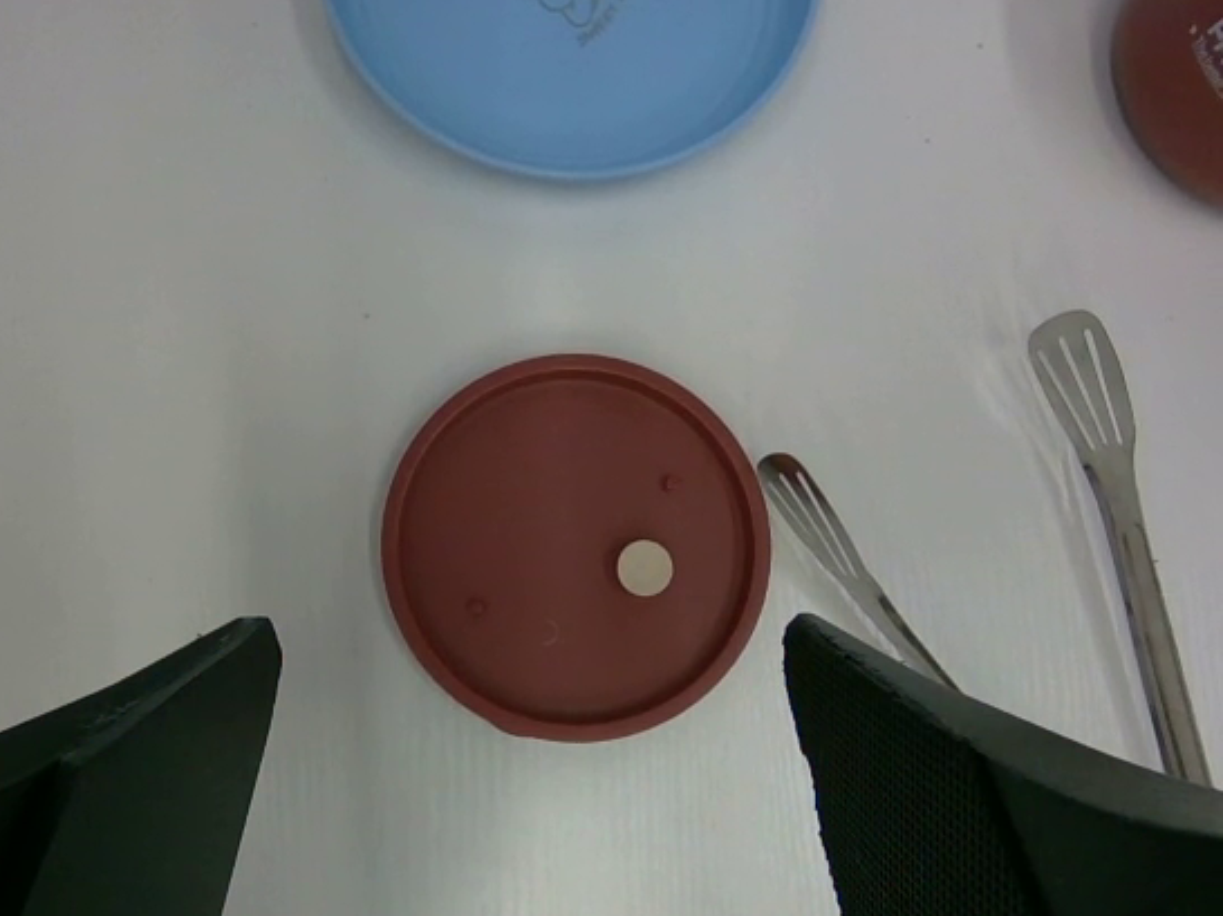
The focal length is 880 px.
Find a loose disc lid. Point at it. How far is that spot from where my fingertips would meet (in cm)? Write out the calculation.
Where the fingertips would meet: at (523, 638), depth ≈ 14.9 cm
Loose disc lid: at (574, 547), depth ≈ 33.0 cm
Forward = object depth − fingertip depth = 33.0 − 14.9 = 18.1 cm
Right of the fingertips ≈ 2.0 cm
Down from the fingertips ≈ -1.1 cm
Distance = √(forward² + right² + down²) = √(18.1² + 2.0² + (-1.1)²) = 18.2 cm
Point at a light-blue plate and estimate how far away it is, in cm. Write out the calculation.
Position in the image: (574, 77)
Edge pixels: (366, 83), (778, 83)
Apparent span = 778 − 366 = 412 px
Physical span ≈ 16.2 cm
Distance from the camera = focal length × physical span ÷ apparent span = 880 × 16.2 ÷ 412 = 34.6 cm
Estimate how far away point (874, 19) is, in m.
0.366
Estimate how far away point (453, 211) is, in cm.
34.7
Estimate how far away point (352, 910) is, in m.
0.314
